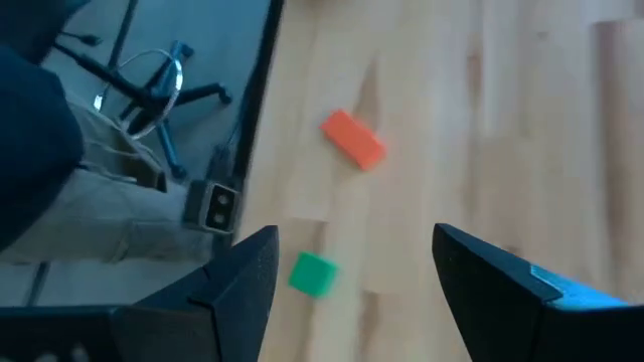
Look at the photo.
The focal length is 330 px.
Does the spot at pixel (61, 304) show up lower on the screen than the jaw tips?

Yes.

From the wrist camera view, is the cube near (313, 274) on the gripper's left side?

Yes

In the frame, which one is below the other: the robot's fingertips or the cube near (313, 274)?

In the frame, the cube near (313, 274) is below the robot's fingertips.

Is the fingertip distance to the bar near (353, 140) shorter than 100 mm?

No

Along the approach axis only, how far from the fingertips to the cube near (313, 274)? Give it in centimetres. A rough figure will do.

That'd be 13 cm.

